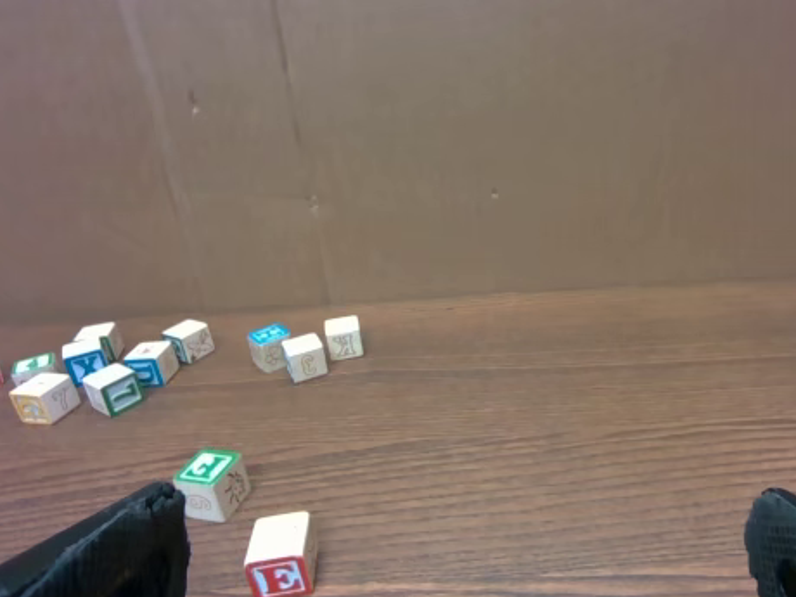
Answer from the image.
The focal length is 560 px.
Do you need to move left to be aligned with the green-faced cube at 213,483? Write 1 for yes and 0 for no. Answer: 1
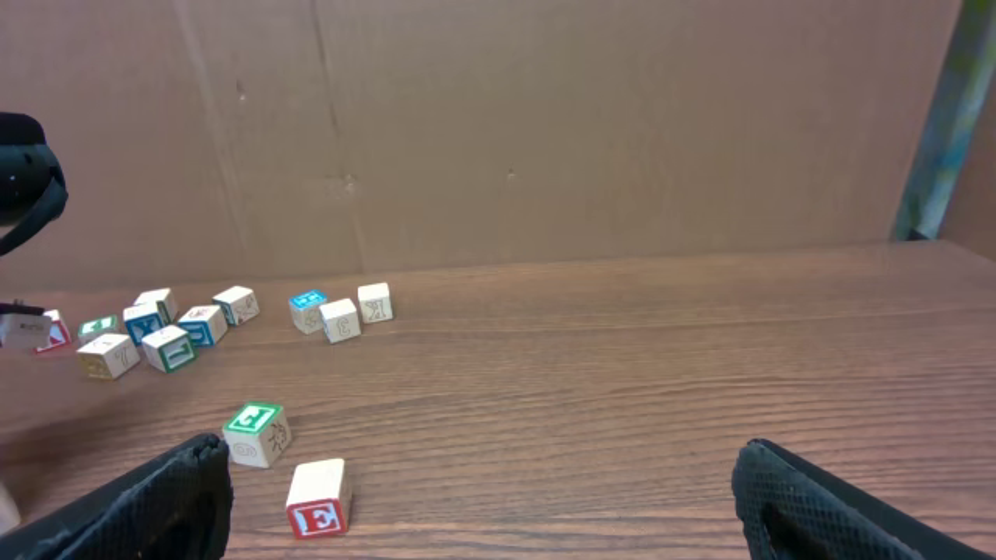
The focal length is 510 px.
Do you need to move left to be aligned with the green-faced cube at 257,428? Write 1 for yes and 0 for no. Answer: 1
